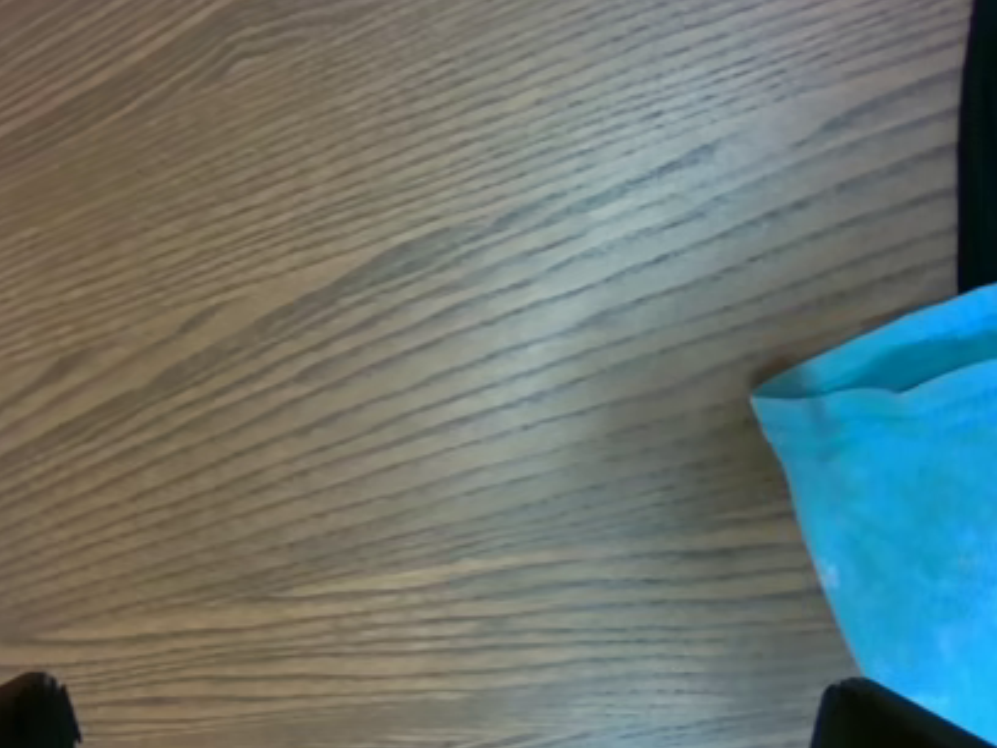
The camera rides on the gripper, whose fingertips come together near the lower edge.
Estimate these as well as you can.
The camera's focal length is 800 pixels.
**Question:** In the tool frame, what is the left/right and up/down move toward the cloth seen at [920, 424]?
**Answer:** right 142 mm / down 25 mm

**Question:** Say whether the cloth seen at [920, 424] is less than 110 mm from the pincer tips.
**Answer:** no

